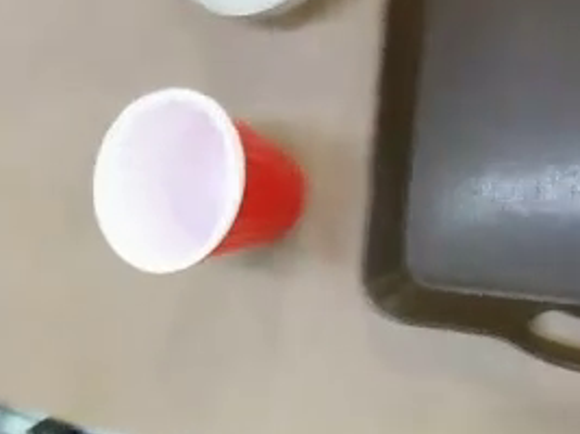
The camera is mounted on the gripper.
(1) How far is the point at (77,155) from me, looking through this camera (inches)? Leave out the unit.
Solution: 23.7
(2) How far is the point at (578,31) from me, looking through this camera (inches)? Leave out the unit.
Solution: 16.6
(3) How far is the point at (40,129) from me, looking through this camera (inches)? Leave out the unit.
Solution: 24.6
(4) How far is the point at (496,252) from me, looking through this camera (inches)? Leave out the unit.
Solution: 17.5
